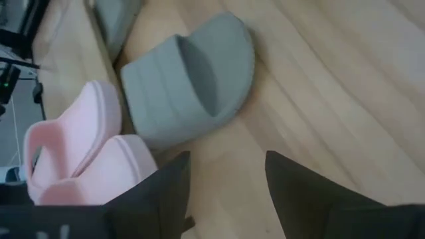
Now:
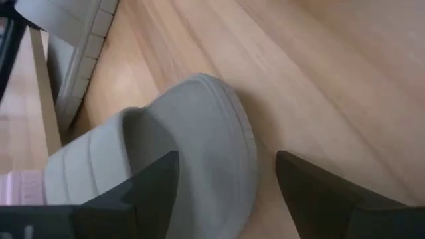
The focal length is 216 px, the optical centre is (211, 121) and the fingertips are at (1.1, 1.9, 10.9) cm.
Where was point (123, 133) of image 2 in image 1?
[180, 48]
